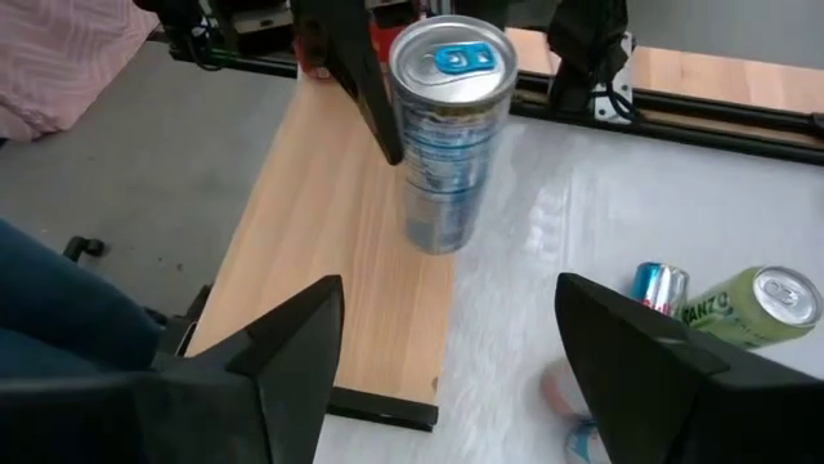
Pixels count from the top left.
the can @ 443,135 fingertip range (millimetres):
89
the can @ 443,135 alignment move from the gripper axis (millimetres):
right 3, then up 32
